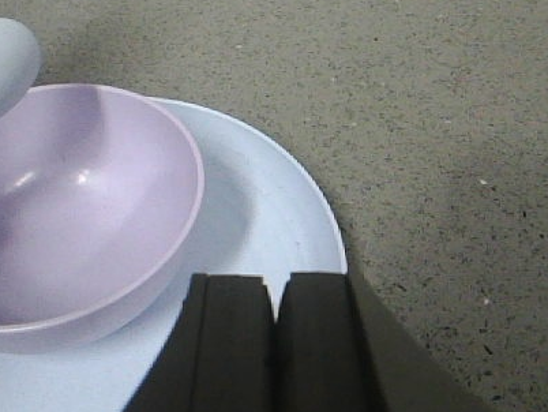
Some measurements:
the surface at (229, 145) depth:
0.359 m
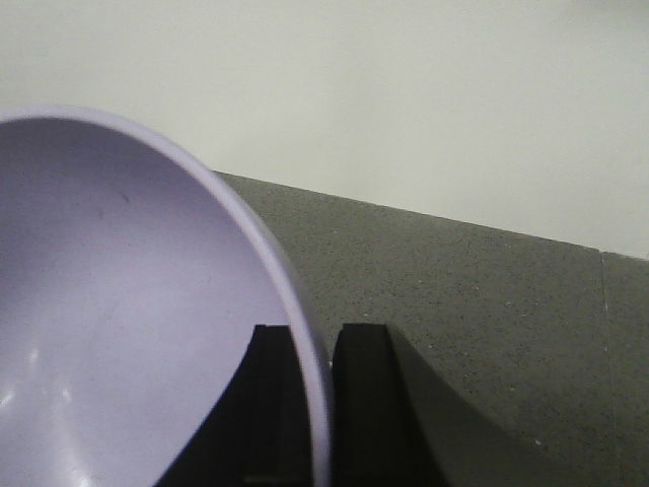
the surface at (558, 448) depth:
0.386 m
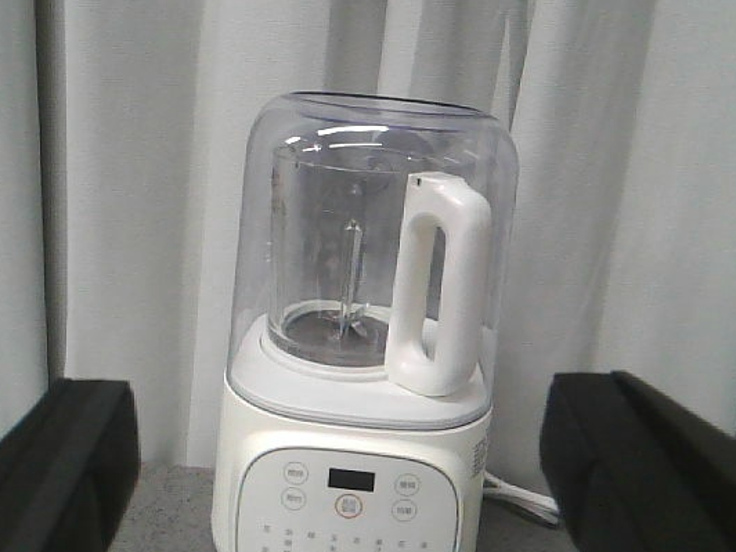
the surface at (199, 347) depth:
0.633 m
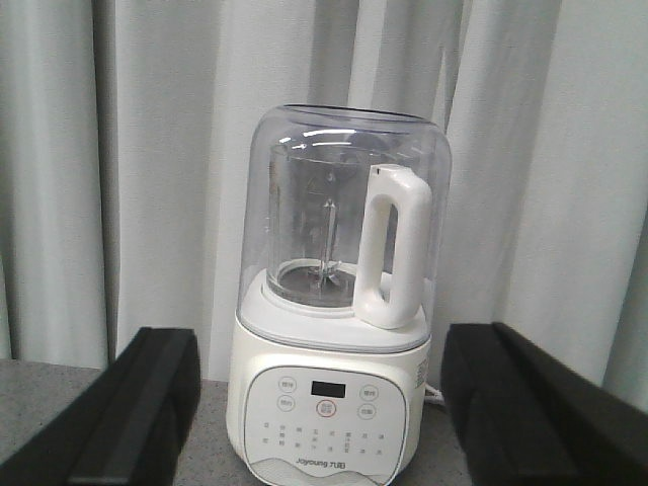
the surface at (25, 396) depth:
0.607 m
